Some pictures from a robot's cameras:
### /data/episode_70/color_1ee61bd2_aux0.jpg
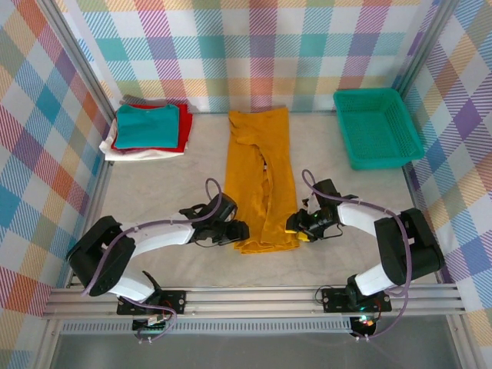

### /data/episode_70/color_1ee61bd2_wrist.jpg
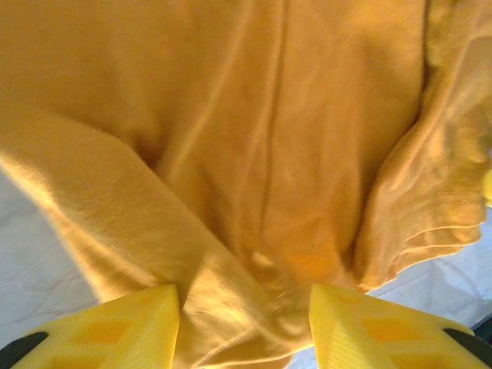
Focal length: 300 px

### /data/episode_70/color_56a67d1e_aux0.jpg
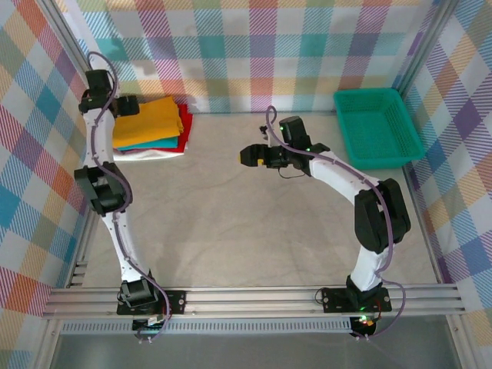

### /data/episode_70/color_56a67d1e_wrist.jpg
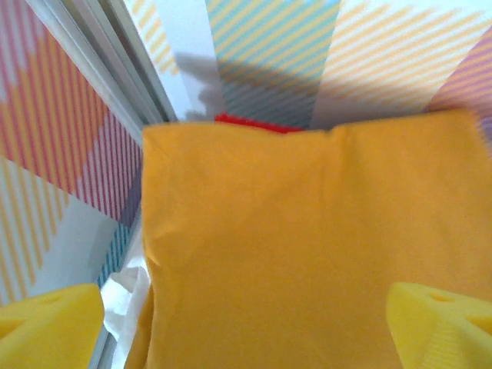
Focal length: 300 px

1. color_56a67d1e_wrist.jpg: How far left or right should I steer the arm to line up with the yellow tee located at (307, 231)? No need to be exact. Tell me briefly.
0.04 meters to the right.
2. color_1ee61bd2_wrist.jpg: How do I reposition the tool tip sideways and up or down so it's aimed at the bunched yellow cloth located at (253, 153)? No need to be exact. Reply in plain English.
0.00 meters to the right and 0.04 meters up in the gripper's frame.
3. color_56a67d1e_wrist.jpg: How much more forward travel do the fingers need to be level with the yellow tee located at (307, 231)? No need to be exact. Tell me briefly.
Approx. 0.10 meters.
